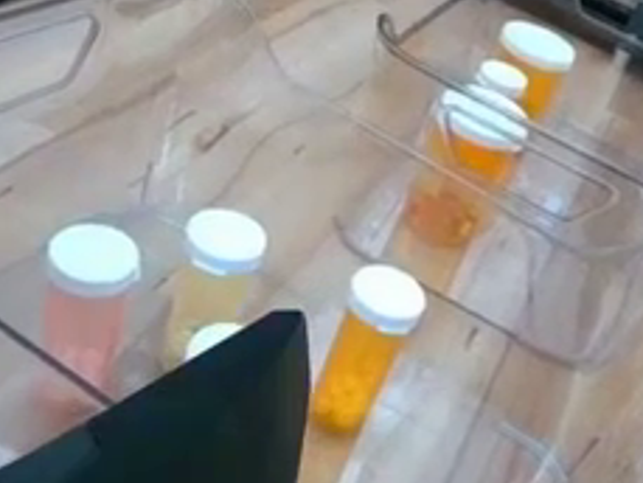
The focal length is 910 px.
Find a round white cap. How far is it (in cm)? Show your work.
Location: (386, 290)
Edge pixels: (351, 281), (419, 315)
Size in pixels = sqrt((419 - 351)^2 + (315 - 281)^2) = 76 px
True size ≈ 2.6 cm
Depth = focal length * true size / size in pixels = 910 * 2.6 / 76 = 31.1 cm
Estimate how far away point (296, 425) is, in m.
0.099
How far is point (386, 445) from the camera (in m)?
0.341
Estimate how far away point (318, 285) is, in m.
0.397
